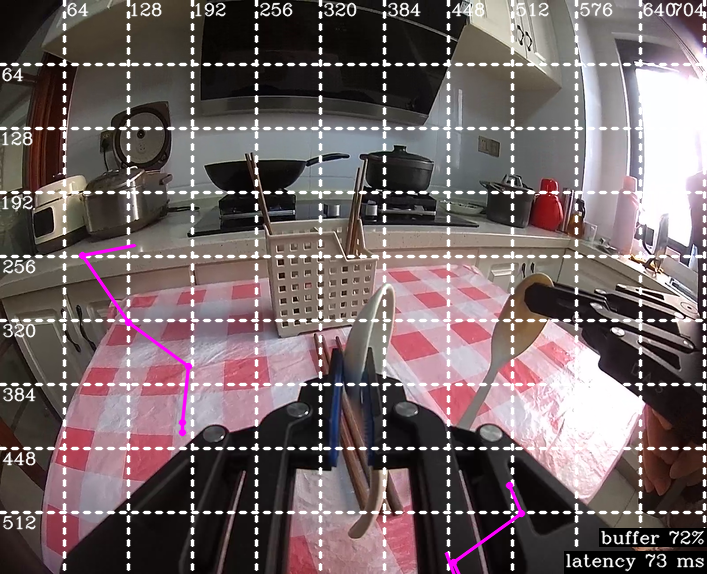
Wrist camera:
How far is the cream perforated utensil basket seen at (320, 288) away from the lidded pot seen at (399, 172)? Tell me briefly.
Somewhere around 57.4 centimeters.

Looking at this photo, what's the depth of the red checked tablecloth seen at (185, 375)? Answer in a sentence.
It's roughly 28.2 centimeters from the lens.

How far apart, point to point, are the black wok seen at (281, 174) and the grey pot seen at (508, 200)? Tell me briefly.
Estimated: 80.1 centimeters.

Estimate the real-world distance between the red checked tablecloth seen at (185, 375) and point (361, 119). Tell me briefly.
Around 112.9 centimeters, point to point.

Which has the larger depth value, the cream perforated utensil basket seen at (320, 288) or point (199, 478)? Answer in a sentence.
I'd go with the cream perforated utensil basket seen at (320, 288).

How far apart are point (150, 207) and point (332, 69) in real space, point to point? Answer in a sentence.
I'd say 75.8 centimeters.

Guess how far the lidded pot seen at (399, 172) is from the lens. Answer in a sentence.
The lidded pot seen at (399, 172) sits about 77.3 centimeters away.

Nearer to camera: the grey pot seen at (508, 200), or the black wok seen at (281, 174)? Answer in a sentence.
The black wok is the nearer one.

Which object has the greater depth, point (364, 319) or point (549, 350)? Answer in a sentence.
Point (549, 350) sits farther back.

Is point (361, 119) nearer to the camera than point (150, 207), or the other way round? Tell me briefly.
Point (150, 207), by the look of it.

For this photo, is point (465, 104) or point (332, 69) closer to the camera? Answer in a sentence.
The closer one is point (332, 69).

